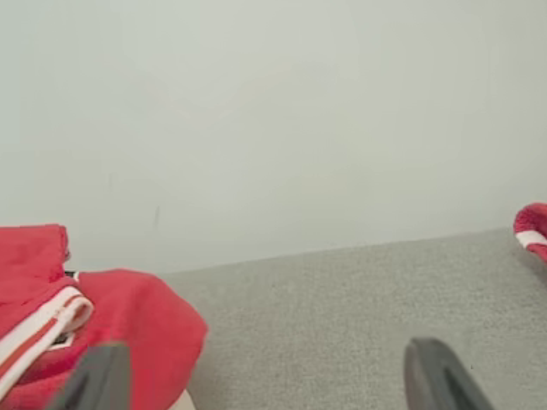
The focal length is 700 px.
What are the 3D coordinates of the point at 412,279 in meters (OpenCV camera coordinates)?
(0.082, 0.043, 0.397)

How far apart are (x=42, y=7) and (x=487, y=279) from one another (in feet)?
1.361

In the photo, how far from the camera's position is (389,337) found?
332 millimetres

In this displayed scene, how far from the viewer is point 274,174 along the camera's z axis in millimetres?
614

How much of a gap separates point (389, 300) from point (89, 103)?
0.345 meters

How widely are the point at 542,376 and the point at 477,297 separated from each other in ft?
0.267

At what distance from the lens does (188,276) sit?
46.0cm

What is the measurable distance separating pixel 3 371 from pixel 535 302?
25.6cm

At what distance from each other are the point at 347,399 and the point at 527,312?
0.112m

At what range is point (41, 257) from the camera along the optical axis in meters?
0.289

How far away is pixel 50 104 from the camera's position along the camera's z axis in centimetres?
60.6

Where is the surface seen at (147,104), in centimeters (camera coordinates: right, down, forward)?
(-10.5, -8.2, 60.3)

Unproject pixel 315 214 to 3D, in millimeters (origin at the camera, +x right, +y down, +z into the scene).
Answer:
(39, 9, 622)

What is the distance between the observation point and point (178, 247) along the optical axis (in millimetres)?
636

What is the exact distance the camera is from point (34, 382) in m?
0.240

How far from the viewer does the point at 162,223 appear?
630mm

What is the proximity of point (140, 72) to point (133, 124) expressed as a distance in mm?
43

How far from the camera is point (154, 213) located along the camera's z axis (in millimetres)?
628
